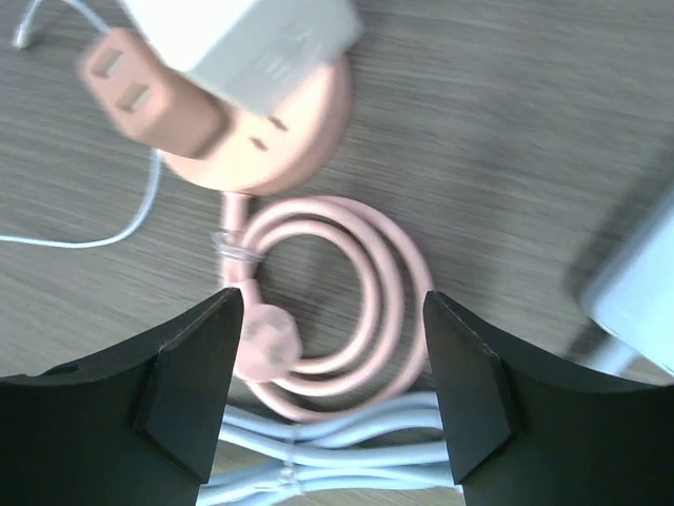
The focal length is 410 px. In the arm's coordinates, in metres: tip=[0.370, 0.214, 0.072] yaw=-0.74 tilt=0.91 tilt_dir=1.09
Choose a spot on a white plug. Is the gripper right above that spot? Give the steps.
White plug: at (249, 52)
Going straight down, the gripper lands at: (364, 290)
Offset right in the picture ~ -0.022 m
Offset up in the picture ~ 0.083 m
Picture right, in the arm's axes = (cos(yaw), sin(yaw)) = (cos(-0.74), sin(-0.74)) = (0.738, -0.674)
Picture up, in the arm's axes = (-sin(yaw), cos(yaw)) = (0.674, 0.738)
Move = offset right * picture right + offset up * picture up = -0.022 * (0.738, -0.674) + 0.083 * (0.674, 0.738) = (0.040, 0.076) m
New position = tip + move = (0.370, 0.214) + (0.040, 0.076) = (0.410, 0.290) m
Length of the move = sqrt(0.040**2 + 0.076**2) = 0.086 m
Lined up (within 0.02 m)? 0.086 >= 0.02, so no
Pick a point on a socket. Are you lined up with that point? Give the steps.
Socket: at (265, 155)
Going straight down, the gripper lands at: (364, 290)
Offset right in the picture ~ -0.040 m
Offset up in the picture ~ 0.061 m
Picture right, in the arm's axes = (cos(yaw), sin(yaw)) = (cos(-0.74), sin(-0.74)) = (0.738, -0.674)
Picture up, in the arm's axes = (-sin(yaw), cos(yaw)) = (0.674, 0.738)
Move = offset right * picture right + offset up * picture up = -0.040 * (0.738, -0.674) + 0.061 * (0.674, 0.738) = (0.012, 0.072) m
New position = tip + move = (0.370, 0.214) + (0.012, 0.072) = (0.382, 0.286) m
Length of the move = sqrt(0.012**2 + 0.072**2) = 0.073 m
Lined up (within 0.02 m)? 0.073 >= 0.02, so no
